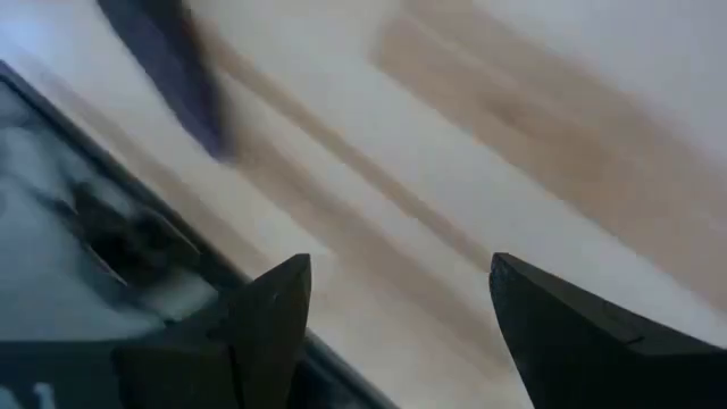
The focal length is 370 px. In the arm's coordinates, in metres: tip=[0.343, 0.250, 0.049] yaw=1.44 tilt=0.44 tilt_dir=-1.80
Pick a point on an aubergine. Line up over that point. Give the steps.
Aubergine: at (170, 68)
Where the gripper would land: (448, 213)
Error right in the image ≈ -0.141 m
Error up in the image ≈ 0.059 m
Image right, in the arm's axes = (cos(yaw), sin(yaw)) = (cos(1.44), sin(1.44)) = (0.130, 0.991)
Image up, in the arm's axes = (-sin(yaw), cos(yaw)) = (-0.991, 0.130)
Move = error right × image right + error up × image up = -0.141 × (0.130, 0.991) + 0.059 × (-0.991, 0.130) = (-0.077, -0.132) m
New position = tip + move = (0.343, 0.250) + (-0.077, -0.132) = (0.266, 0.118) m
Length of the move = √((-0.077)² + (-0.132)²) = 0.153 m
Already lined up (within 0.02 m)? 0.153 ≥ 0.02, so no
